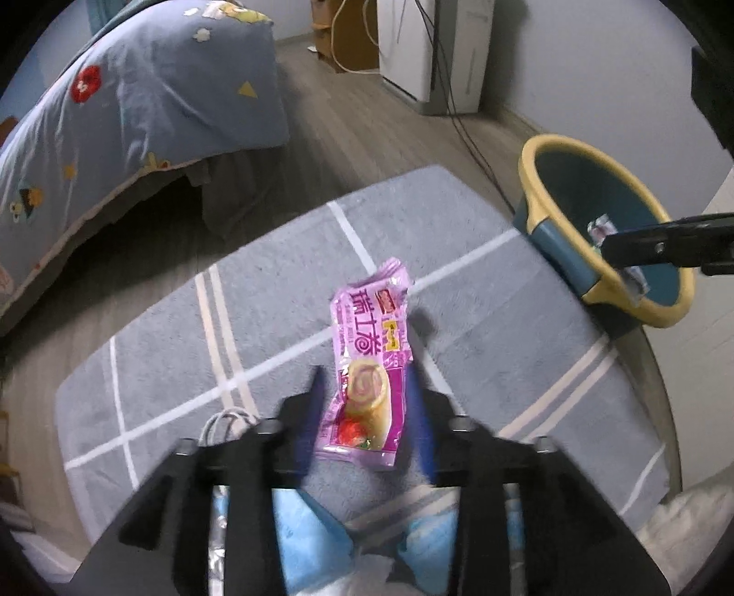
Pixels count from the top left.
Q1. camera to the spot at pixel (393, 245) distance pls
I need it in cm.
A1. around 21.3 cm

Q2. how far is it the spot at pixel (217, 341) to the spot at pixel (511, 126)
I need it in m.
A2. around 0.998 m

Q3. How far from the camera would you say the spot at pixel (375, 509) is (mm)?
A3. around 132 mm

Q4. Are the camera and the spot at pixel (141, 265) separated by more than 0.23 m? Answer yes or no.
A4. yes

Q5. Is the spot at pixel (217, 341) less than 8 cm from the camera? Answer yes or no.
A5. no

